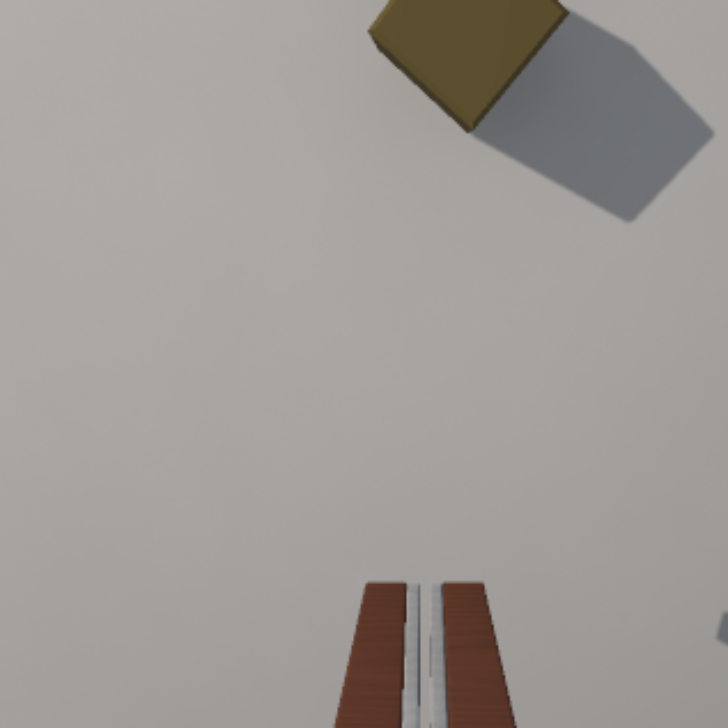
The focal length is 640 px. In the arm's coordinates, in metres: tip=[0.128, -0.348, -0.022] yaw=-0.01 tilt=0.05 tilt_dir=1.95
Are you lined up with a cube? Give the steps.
Cube: pixel (467, 24)
Where the gripper would land: (428, 452)
Offset right in the image ≈ 0.007 m
Offset up in the image ≈ 0.098 m
Image right, in the arm's axes = (cos(yaw), sin(yaw)) = (cos(-0.01), sin(-0.01)) = (1.000, -0.010)
Image up, in the arm's axes = (-sin(yaw), cos(yaw)) = (0.010, 1.000)
Move = offset right × image right + offset up × image up = 0.007 × (1.000, -0.010) + 0.098 × (0.010, 1.000) = (0.008, 0.098) m
Target = tip + move = (0.128, -0.348) + (0.008, 0.098) = (0.136, -0.250) m
Length of the move = √(0.008² + 0.098²) = 0.098 m
Lined up (within 0.02 m)? 0.098 ≥ 0.02, so no
